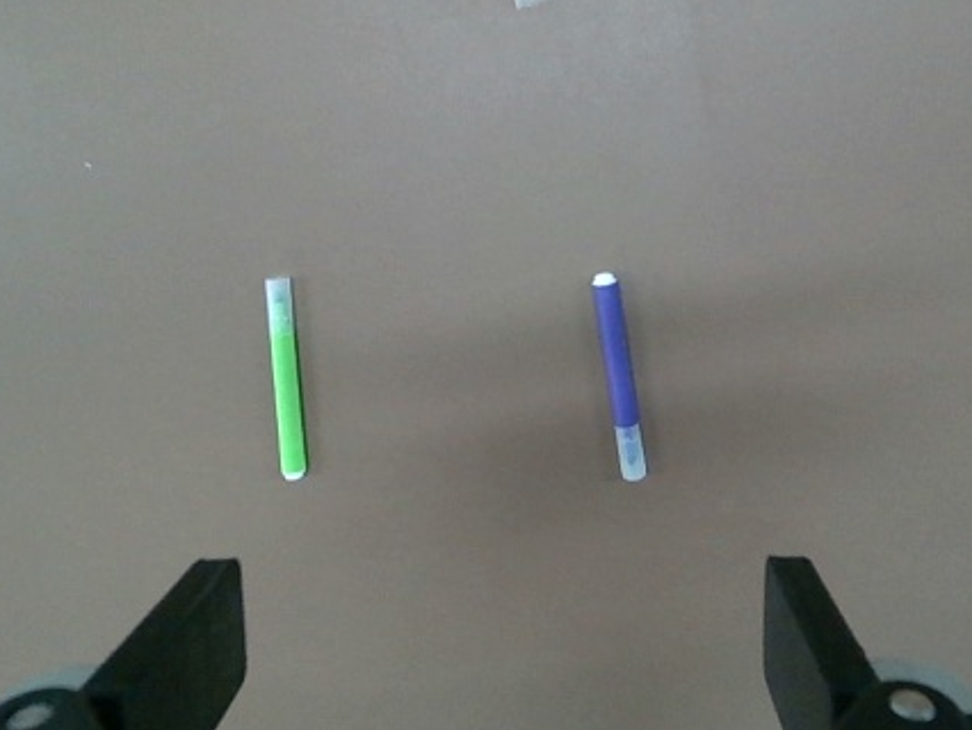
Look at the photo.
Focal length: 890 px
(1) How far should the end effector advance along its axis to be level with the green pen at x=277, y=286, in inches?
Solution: 15.6 in
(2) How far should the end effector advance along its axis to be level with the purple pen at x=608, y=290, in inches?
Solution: 15.0 in
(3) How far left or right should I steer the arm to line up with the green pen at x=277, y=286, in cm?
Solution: Left 17.0 cm
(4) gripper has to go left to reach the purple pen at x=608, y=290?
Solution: No
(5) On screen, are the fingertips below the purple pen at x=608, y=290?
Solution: Yes
